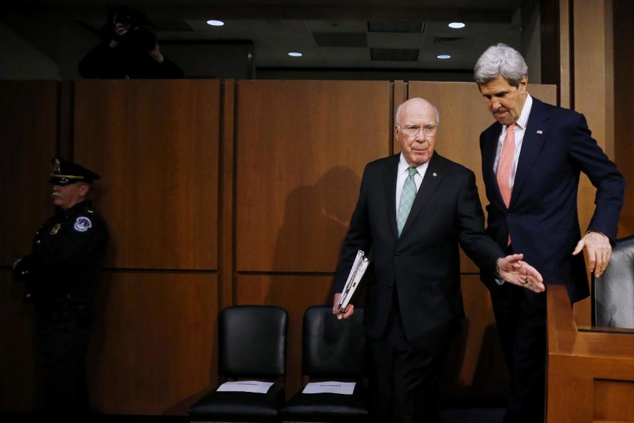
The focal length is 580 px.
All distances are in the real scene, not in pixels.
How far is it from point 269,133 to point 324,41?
4428 mm

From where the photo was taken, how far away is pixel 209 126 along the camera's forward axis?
13.0 ft

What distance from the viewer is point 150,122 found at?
397 centimetres

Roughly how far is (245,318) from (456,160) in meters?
1.72

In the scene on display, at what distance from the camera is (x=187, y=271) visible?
3.95 metres

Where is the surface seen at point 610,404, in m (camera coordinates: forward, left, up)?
(1.17, -0.59, -0.39)

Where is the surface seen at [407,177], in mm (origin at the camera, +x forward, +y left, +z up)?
(2783, -430, 162)

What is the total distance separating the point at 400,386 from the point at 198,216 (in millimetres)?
1927

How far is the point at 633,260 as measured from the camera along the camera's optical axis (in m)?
2.55

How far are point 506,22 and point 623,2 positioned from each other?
85.0 inches

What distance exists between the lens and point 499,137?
2551mm

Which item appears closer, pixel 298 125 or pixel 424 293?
pixel 424 293

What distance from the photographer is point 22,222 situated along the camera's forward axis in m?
4.03

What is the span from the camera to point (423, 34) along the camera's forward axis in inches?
299

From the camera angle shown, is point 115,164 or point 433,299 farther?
point 115,164

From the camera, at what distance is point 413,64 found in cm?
923

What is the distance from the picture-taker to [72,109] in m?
4.02

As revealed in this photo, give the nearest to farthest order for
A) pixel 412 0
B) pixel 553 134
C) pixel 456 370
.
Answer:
pixel 553 134
pixel 456 370
pixel 412 0

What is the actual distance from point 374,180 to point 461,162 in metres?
1.26

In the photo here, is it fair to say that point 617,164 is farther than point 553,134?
Yes

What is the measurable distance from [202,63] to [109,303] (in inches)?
202

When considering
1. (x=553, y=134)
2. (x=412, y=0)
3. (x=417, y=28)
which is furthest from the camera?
(x=417, y=28)

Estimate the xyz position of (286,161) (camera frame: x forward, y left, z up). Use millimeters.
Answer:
(3939, 203, 337)
